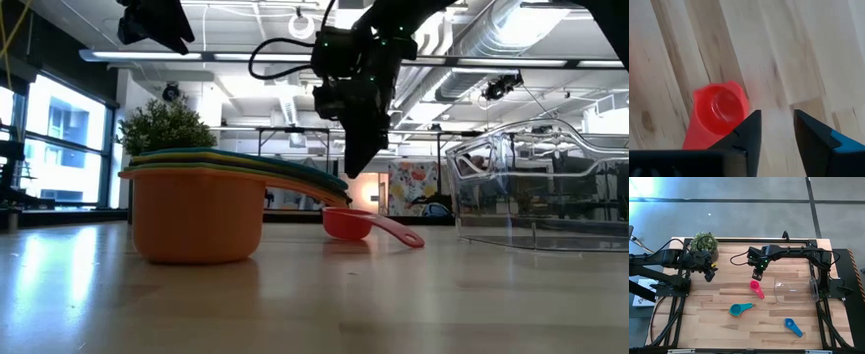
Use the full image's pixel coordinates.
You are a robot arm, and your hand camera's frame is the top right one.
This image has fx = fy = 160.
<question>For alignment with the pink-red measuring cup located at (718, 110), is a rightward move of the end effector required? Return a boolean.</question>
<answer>False</answer>
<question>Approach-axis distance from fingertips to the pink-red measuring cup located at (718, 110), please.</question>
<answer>7.7 cm.</answer>
